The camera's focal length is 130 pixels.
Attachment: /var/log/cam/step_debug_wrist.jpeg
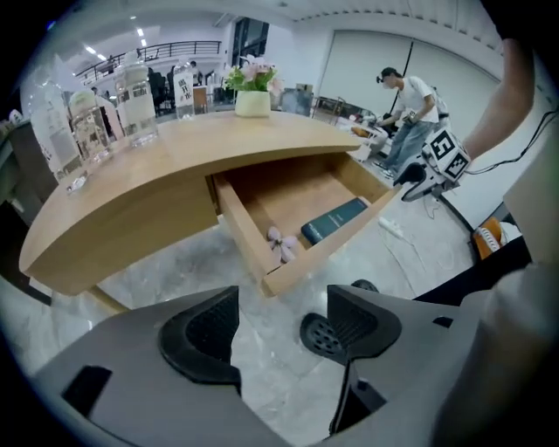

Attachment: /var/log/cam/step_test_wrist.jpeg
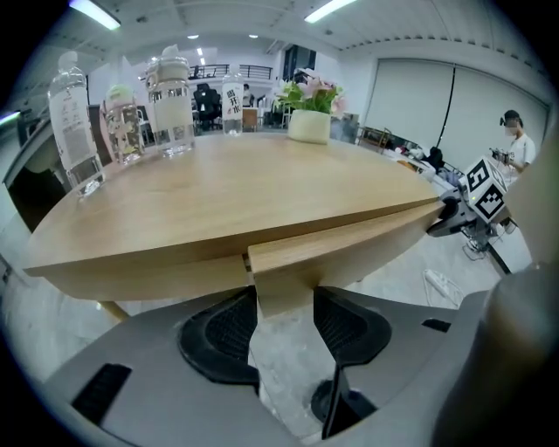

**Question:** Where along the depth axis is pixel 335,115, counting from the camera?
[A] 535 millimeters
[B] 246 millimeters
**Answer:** [B] 246 millimeters

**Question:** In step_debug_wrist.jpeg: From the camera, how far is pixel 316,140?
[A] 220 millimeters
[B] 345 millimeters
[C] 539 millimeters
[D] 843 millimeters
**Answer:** [A] 220 millimeters

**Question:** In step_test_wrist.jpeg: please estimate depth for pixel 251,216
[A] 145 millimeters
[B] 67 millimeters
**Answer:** [B] 67 millimeters

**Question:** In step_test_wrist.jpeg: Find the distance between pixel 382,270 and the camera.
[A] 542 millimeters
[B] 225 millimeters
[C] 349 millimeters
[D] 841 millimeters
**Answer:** [A] 542 millimeters

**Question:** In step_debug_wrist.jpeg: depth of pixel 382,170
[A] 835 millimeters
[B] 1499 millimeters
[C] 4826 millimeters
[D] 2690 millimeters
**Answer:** [B] 1499 millimeters

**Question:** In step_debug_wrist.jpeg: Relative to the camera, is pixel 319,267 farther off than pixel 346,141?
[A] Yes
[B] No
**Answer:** [A] Yes

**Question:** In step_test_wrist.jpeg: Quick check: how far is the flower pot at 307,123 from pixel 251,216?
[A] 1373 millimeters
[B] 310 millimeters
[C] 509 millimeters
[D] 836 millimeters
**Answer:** [B] 310 millimeters

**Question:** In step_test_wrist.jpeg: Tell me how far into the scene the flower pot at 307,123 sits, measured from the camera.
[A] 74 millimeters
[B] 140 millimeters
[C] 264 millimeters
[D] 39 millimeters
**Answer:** [C] 264 millimeters

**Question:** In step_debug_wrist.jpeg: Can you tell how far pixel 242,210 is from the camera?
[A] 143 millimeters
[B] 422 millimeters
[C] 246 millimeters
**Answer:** [A] 143 millimeters

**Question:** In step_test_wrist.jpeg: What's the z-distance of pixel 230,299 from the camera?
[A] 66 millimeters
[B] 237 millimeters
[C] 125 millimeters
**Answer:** [A] 66 millimeters

